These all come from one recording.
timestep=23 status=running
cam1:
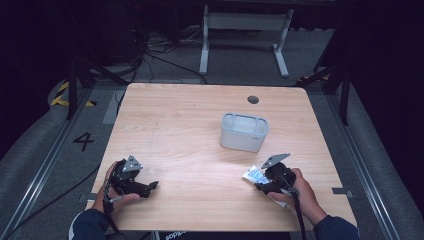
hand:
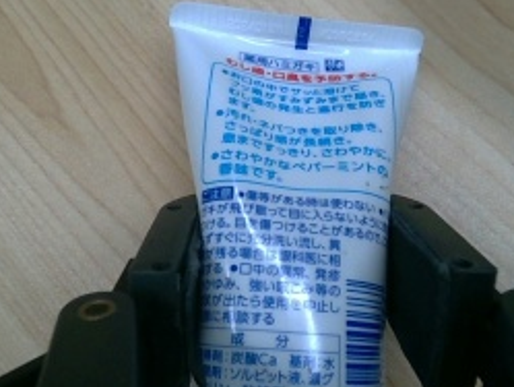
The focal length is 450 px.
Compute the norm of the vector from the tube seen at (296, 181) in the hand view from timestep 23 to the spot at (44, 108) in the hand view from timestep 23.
about 7.5 cm
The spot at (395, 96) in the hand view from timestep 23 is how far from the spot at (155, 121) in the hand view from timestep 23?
about 6.0 cm
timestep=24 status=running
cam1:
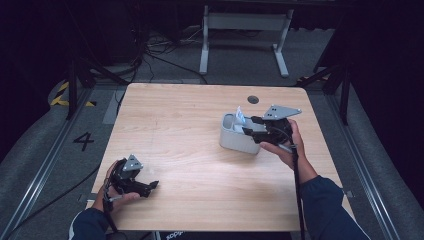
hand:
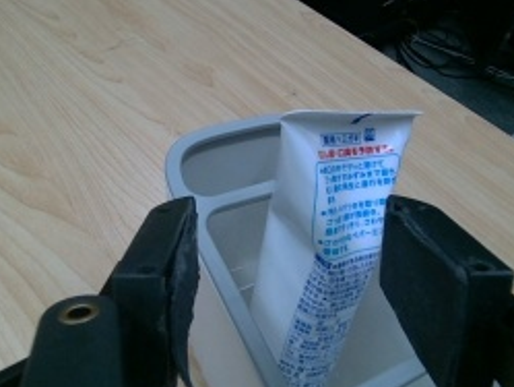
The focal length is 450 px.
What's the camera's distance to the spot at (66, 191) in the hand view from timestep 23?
about 11.3 cm
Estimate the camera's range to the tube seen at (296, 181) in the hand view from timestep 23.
about 8.1 cm
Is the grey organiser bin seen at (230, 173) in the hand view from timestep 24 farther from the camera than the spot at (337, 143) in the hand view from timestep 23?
yes
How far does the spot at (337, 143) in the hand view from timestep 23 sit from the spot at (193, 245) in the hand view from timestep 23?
about 3.2 cm
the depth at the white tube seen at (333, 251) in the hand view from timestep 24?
about 15.0 cm
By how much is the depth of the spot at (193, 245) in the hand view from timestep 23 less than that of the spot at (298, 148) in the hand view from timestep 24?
6.5 cm
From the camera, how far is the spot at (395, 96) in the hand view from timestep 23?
about 8.9 cm
